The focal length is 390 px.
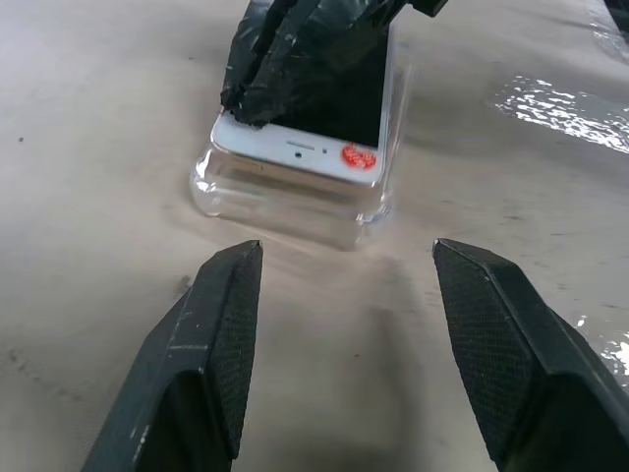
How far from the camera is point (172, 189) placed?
11.7cm

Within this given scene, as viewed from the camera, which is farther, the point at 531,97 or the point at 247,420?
the point at 531,97

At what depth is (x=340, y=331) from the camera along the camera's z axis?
3.94 inches

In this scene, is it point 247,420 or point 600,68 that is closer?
point 247,420

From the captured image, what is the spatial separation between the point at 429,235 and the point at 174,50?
0.126 metres

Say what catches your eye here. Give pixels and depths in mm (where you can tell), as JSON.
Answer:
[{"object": "clear plastic phone case", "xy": [284, 202]}, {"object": "white smartphone", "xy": [304, 147], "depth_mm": 120}]

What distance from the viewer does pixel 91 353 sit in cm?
8.5

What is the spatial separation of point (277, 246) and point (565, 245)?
0.097 m

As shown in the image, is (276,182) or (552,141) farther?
(552,141)

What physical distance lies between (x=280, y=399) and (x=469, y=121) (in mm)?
137

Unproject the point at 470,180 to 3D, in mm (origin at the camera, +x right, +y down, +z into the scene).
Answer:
(57, -21, 142)

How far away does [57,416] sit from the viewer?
77 mm

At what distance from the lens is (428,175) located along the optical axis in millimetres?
140

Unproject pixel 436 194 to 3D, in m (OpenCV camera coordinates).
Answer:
(0.042, -0.015, 0.135)

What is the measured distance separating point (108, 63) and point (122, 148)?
0.158ft

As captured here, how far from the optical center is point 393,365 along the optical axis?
3.79 inches

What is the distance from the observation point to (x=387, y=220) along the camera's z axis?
0.408 ft

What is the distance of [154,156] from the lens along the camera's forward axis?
12.3 centimetres
